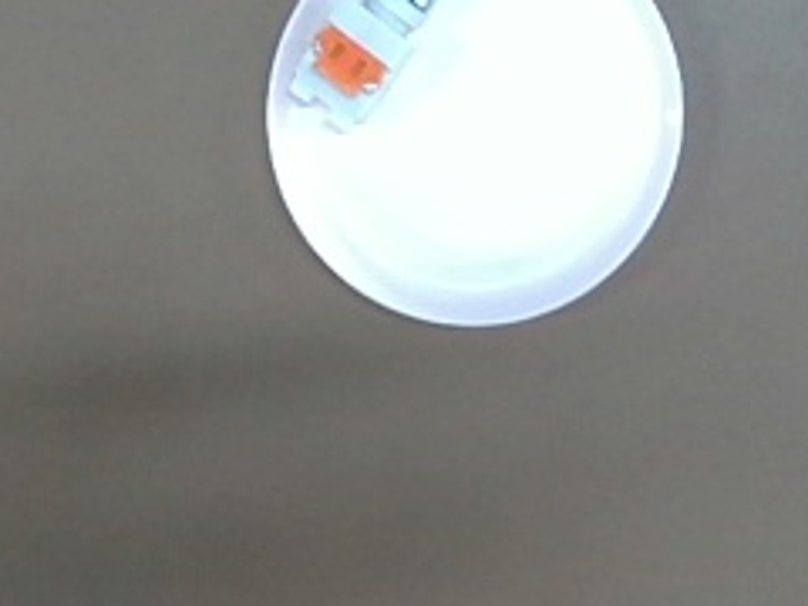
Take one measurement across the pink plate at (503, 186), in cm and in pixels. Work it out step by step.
Actual size ≈ 18.5 cm
Edge pixels: (267, 116), (681, 116)
Size in pixels = 681 - 267 = 414 px
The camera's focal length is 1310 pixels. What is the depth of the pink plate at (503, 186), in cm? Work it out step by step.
Depth = focal length × actual size / size in pixels = 1310 × 18.5 / 414 = 58.5 cm
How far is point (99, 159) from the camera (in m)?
0.617
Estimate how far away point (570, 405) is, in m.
0.618
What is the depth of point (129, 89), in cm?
60.9
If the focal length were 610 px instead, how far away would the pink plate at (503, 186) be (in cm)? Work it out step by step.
Depth = focal length × actual size / size in pixels = 610 × 18.5 / 414 = 27.3 cm
